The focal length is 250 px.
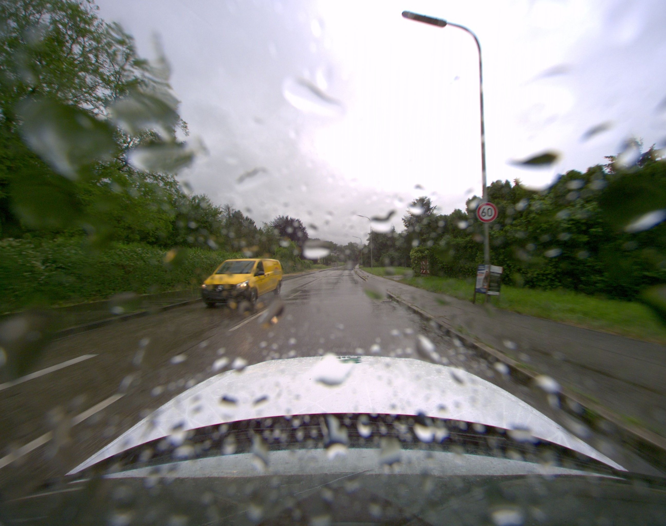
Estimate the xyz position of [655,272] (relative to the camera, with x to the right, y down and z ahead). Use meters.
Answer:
(8.14, 0.28, 6.39)

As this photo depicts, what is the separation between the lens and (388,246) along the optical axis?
243 ft

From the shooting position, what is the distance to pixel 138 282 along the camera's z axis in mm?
12323

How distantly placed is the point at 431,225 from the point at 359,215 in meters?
20.8

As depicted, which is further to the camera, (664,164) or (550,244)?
(550,244)

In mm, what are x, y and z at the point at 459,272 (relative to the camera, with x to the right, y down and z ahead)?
(7668, 663, 15739)

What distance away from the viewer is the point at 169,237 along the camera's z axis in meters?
20.5

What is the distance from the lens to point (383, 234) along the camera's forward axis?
7403 cm

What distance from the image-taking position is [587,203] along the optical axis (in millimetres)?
8448

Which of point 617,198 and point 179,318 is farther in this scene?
point 617,198

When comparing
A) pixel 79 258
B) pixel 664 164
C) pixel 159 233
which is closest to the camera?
pixel 664 164

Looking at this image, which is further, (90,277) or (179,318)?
(90,277)

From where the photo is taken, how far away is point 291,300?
10788 millimetres

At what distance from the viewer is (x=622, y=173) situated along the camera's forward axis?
27.3 feet

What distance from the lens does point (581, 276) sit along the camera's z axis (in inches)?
325

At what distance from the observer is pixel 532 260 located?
10.3 meters

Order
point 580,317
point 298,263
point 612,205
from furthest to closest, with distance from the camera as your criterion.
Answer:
point 298,263
point 612,205
point 580,317

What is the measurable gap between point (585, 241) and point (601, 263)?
89cm

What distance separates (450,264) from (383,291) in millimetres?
6045

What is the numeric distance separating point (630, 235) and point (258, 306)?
12142 mm

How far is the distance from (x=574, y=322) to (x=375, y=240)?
70600mm

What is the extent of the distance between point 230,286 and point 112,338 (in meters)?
4.50

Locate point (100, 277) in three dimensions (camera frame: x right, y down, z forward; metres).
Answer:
(-10.07, 0.65, 10.56)
